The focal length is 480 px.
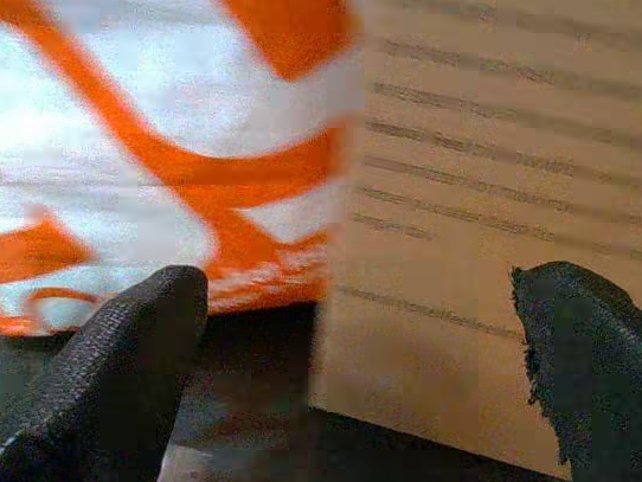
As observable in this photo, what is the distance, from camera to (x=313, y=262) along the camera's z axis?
0.280 m

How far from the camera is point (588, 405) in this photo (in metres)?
0.077

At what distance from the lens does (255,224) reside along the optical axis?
253mm

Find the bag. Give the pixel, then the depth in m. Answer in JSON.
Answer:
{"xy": [126, 135], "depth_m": 0.213}

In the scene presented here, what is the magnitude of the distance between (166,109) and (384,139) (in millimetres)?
106

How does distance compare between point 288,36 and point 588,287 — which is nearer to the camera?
point 588,287

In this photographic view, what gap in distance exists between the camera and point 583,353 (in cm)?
7.9

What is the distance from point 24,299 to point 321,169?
0.628 feet

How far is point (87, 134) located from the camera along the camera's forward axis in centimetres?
21.3

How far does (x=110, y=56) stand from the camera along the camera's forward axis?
0.191 metres

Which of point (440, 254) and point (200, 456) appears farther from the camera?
point (200, 456)

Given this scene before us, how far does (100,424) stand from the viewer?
0.062 m

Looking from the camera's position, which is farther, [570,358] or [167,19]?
[167,19]

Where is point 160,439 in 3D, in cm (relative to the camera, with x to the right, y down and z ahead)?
(-2.6, 3.2, 7.7)

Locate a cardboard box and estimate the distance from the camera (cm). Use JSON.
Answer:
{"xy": [518, 193], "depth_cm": 14.5}

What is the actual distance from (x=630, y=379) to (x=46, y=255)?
270 mm

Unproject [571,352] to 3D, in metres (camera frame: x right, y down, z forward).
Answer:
(0.043, 0.019, 0.082)

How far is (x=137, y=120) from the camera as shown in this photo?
20.8 cm

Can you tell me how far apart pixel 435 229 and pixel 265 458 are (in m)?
0.178
